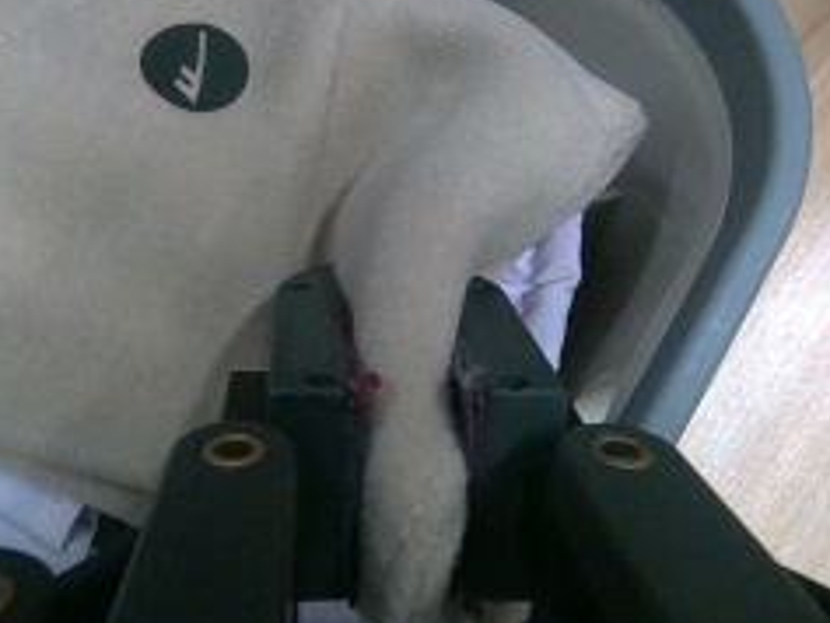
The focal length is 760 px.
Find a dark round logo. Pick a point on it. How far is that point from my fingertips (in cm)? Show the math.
Where the fingertips would meet: pixel (376, 359), depth: about 11.4 cm
Dark round logo: pixel (194, 64), depth: about 13.2 cm
Forward = object depth - fingertip depth = 13.2 - 11.4 = 1.8 cm
Right of the fingertips: about -3.0 cm
Down from the fingertips: about -5.0 cm
Distance = sqrt(forward^2 + right^2 + down^2) = sqrt(1.8^2 + (-3.0)^2 + (-5.0)^2) = 6.1 cm
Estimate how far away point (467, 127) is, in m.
0.107
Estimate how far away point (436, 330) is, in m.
0.089
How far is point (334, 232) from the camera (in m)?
0.112
